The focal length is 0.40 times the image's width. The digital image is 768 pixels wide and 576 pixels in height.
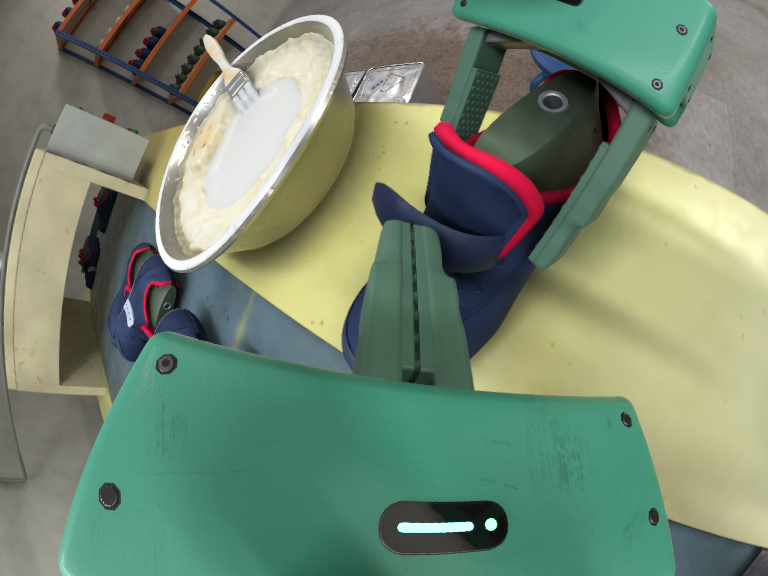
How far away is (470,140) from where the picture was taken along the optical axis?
5.74 inches

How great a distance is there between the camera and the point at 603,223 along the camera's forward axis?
181 mm

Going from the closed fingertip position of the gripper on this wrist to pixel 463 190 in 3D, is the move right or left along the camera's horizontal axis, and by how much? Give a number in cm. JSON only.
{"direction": "right", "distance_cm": 2.2}

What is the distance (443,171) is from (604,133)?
149mm

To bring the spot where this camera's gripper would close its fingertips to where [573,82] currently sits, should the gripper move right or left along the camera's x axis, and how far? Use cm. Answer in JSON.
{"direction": "right", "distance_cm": 8.9}

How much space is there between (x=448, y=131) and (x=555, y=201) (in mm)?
62

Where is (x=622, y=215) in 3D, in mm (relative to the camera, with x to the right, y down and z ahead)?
(177, -54, 174)

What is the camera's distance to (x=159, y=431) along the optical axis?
33mm

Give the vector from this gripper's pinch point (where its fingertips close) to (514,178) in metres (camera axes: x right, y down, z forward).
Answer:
(0.038, -0.011, -0.041)

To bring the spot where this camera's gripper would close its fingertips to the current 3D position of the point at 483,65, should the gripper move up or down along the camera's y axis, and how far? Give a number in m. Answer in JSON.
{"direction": "up", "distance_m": 0.086}

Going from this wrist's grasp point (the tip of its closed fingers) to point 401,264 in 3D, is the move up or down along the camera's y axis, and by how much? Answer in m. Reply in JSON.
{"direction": "down", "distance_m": 0.023}

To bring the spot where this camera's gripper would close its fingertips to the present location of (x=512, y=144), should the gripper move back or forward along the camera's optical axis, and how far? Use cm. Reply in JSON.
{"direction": "back", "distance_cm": 2.4}

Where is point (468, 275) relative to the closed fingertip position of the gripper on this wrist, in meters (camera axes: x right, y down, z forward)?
(0.034, 0.024, 0.012)

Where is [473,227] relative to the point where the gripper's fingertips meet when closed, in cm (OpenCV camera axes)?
(3.0, 0.3, -1.1)

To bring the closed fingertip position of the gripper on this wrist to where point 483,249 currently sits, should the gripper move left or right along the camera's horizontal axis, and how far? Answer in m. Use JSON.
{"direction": "right", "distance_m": 0.033}

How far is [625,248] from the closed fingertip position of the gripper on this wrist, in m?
0.166

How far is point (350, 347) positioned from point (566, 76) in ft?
0.709

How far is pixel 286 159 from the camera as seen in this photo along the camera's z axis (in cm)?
20.0

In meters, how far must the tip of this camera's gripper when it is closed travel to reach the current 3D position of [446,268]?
0.029

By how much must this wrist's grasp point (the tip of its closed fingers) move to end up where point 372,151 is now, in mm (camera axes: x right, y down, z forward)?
(-22, -111, 151)
